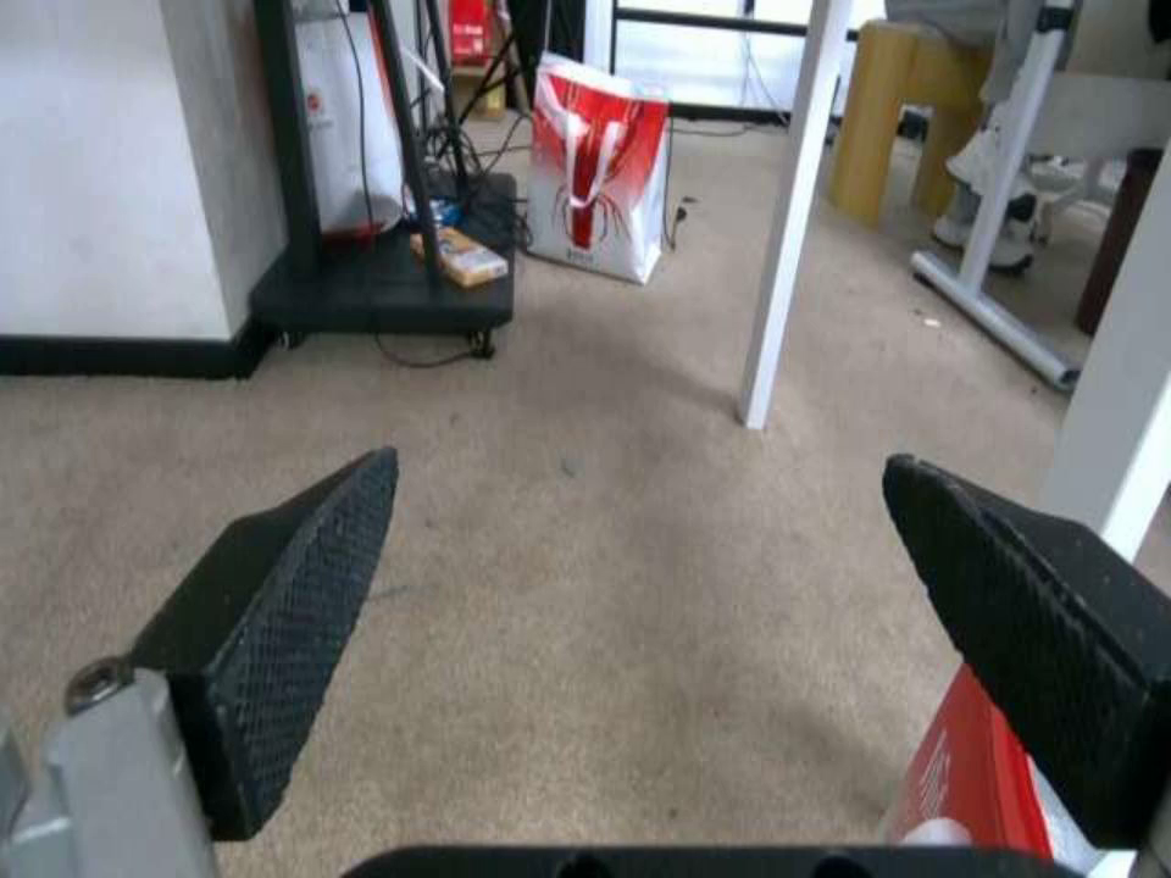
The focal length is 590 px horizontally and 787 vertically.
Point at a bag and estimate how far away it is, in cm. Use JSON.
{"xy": [599, 144], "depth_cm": 120.6}
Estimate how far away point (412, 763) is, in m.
0.506
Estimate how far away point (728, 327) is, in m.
1.185
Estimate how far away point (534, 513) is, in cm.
74.5
